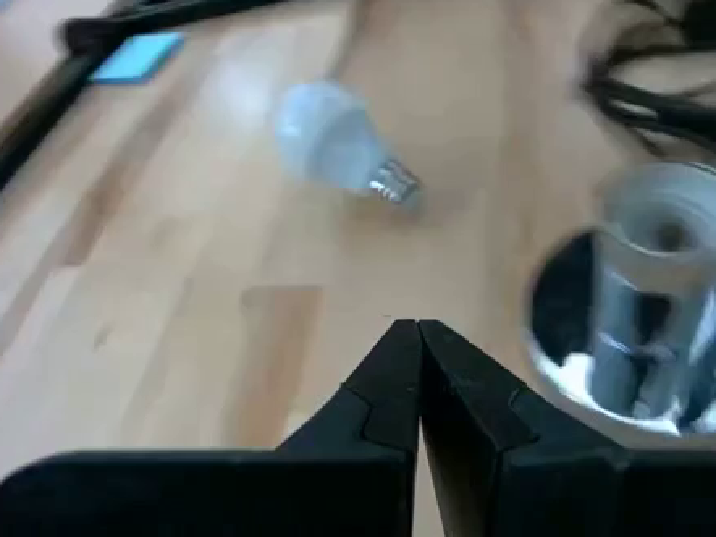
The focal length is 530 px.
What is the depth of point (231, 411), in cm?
24.8
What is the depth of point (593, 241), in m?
0.23
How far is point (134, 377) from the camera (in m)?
0.28
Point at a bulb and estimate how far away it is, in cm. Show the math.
Position in the image: (335, 151)
Edges: (338, 186), (363, 107)
Apparent size = sqrt((363 - 338)**2 + (186 - 107)**2) = 83 px
Real size ~ 4.3 cm
Distance from the camera = focal length * real size / apparent size = 530 * 4.3 / 83 = 27.5 cm
